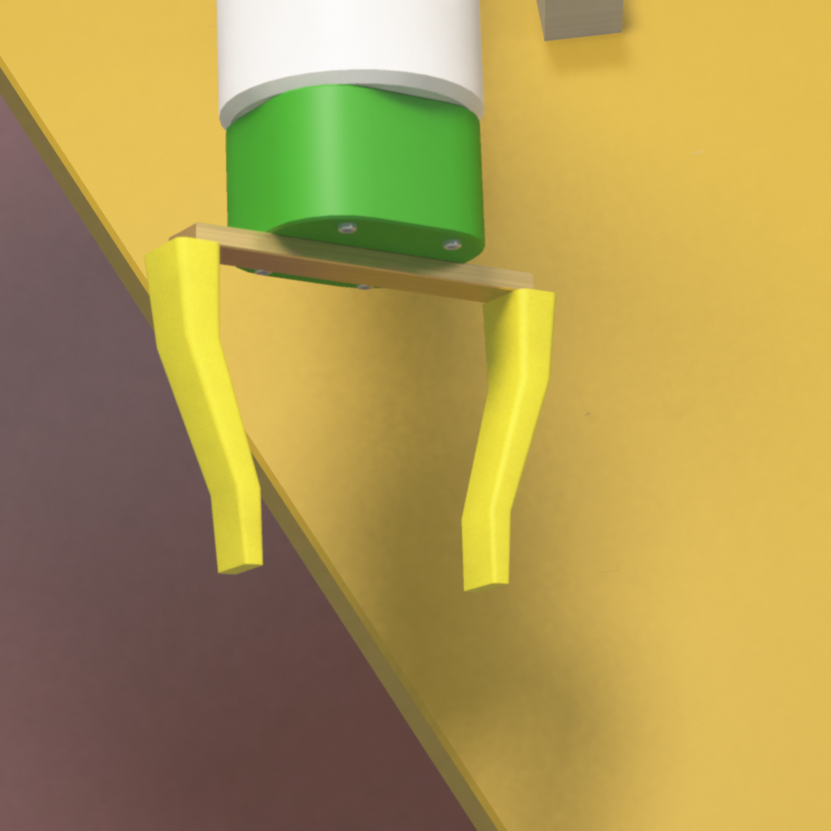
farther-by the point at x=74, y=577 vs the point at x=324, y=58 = 114.9 cm
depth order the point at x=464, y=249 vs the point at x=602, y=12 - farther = the point at x=602, y=12
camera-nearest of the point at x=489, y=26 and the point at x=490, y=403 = the point at x=490, y=403
